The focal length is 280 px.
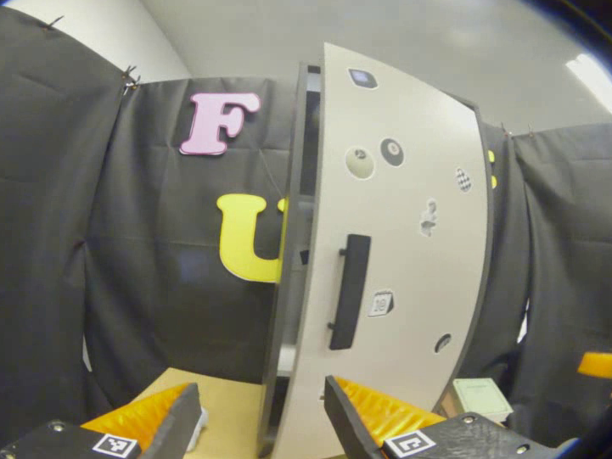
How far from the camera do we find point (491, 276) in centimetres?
91.0

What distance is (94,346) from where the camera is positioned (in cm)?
74.1

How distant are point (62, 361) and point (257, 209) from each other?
96.1cm

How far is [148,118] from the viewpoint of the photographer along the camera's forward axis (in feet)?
2.980

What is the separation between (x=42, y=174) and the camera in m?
0.552

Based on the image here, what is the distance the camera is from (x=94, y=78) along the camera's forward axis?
711 mm

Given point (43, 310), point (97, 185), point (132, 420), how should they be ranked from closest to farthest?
point (132, 420) → point (43, 310) → point (97, 185)

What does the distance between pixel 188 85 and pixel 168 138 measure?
13.30 inches

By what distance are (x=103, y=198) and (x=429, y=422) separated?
112.9 centimetres

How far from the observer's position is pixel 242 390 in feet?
2.544

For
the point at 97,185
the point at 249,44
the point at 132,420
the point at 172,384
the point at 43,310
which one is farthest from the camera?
the point at 249,44

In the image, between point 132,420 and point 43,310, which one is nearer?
point 132,420

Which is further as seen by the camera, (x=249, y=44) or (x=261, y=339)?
(x=249, y=44)

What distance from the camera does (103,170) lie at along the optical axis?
83.4cm

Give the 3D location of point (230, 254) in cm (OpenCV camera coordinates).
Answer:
(-24.7, 9.1, 86.1)

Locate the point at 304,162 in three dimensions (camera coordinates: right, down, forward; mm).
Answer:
(0, -124, 430)

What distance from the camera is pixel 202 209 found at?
0.885 m

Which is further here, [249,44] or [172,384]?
[249,44]

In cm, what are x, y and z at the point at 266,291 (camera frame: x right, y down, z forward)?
(-12.8, 23.1, 86.0)

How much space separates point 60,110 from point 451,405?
1.720 m

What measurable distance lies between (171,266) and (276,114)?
0.768 metres

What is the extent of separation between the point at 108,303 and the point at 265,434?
78.8cm

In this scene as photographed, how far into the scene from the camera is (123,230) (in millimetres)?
821
